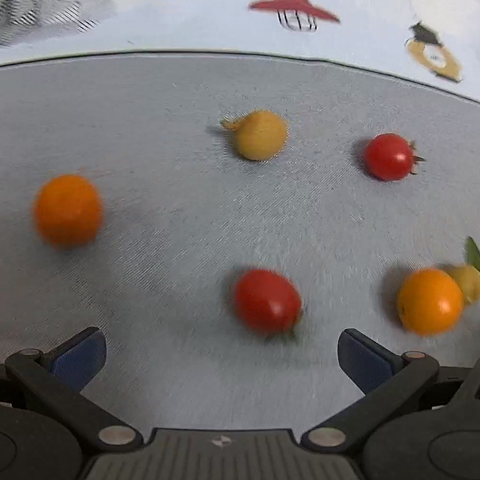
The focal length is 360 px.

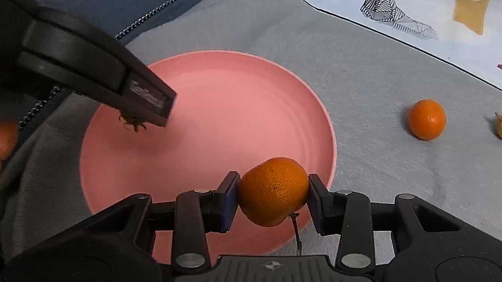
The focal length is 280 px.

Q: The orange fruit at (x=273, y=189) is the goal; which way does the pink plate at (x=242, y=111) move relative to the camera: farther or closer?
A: closer
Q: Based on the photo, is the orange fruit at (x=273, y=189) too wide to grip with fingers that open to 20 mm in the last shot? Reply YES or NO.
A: YES.
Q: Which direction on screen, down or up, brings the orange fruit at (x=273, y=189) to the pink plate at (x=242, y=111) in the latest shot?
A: up
